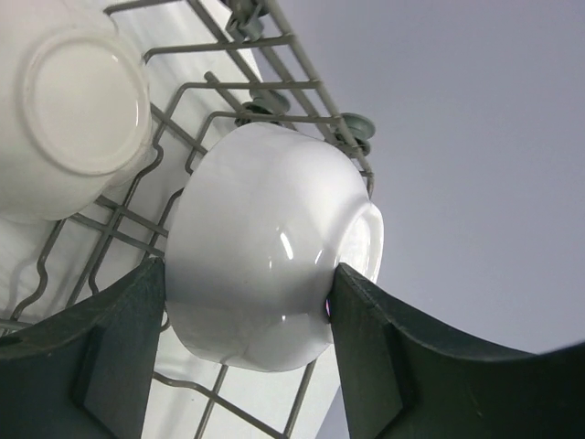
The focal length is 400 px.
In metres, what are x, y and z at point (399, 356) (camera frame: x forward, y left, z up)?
(0.079, -0.020, -0.026)

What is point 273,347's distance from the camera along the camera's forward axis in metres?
0.143

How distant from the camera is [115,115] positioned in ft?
0.484

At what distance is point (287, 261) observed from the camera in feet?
0.433

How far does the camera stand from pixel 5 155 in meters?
0.126

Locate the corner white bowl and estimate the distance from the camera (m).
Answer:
[262,248], 0.131 m

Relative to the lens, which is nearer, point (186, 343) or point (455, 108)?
point (186, 343)

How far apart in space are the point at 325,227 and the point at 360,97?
0.174 m

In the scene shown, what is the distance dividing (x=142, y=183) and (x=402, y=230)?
244 millimetres

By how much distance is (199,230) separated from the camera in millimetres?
135

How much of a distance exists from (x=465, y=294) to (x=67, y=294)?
0.353 meters

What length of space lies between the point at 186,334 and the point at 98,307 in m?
0.061

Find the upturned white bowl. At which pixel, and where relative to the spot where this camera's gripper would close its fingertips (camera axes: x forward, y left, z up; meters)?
(26,101), offset (-0.027, 0.069, 0.057)

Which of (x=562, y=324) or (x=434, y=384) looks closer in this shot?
(x=434, y=384)

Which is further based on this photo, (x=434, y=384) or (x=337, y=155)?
(x=337, y=155)

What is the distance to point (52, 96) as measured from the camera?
127 mm

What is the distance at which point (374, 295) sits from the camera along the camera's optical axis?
0.107 meters

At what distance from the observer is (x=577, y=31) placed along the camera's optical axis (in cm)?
20.0

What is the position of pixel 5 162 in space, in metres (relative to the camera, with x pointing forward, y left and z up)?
(0.127, 0.100, 0.020)
